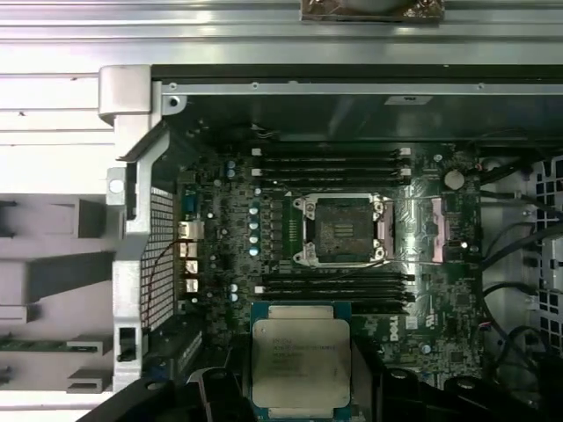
Q: Work out whether the cpu seen at x=301, y=355 or the empty socket seen at x=340, y=230 is the more distant one.
A: the empty socket
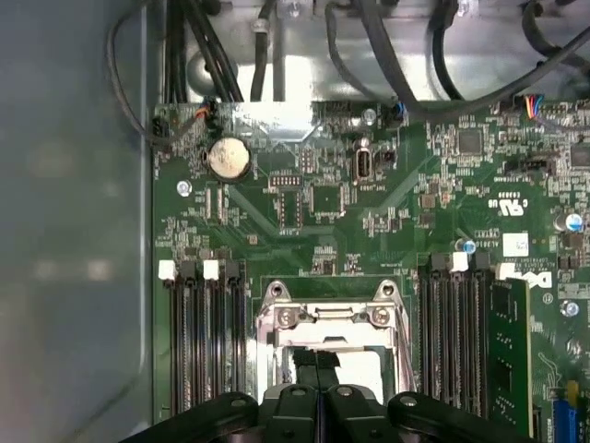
Q: Work out whether the cpu seen at x=369, y=365 or the surface at x=69, y=412 is the more distant one.
A: the cpu seen at x=369, y=365
